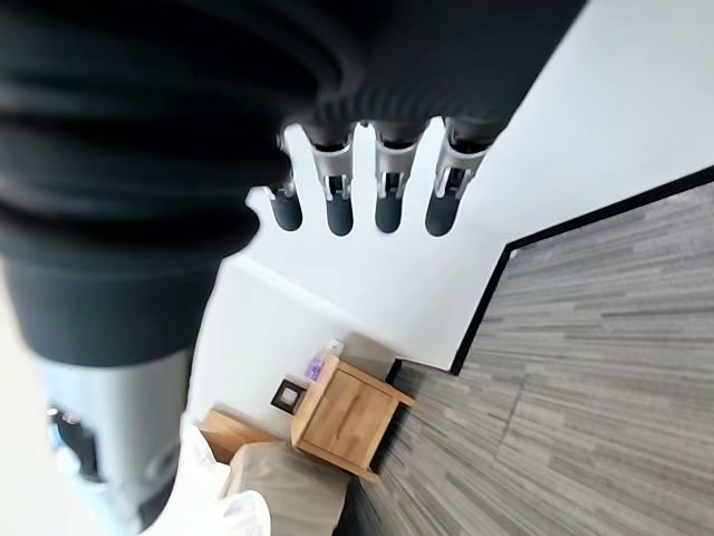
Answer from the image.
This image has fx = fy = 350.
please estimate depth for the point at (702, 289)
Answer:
I'd say 700 mm.
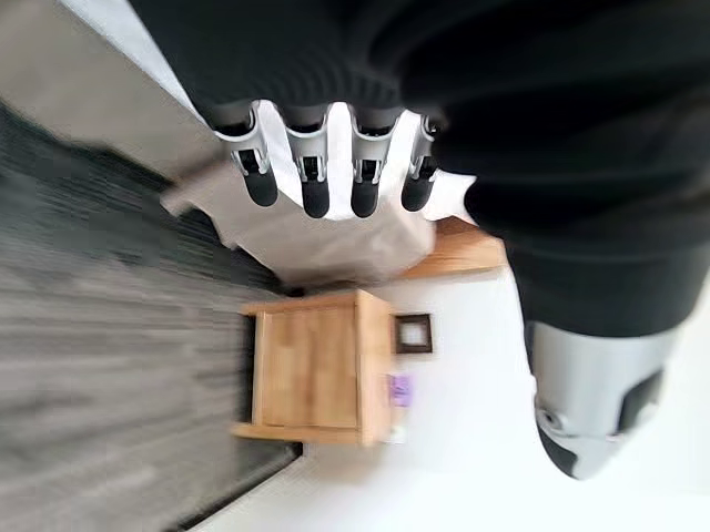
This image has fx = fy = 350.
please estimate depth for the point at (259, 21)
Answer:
I'd say 60 mm.
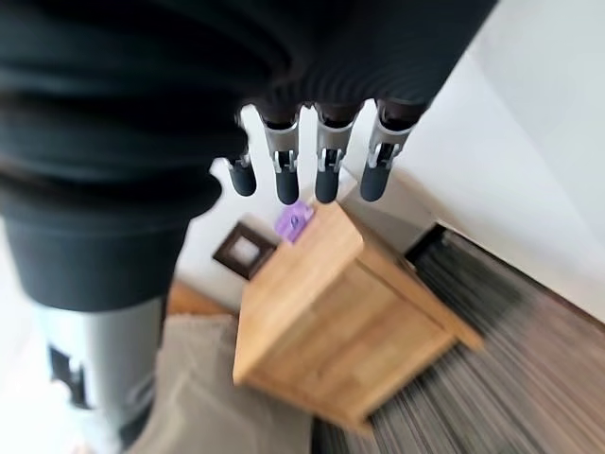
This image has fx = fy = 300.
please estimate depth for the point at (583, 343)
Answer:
I'd say 513 mm.
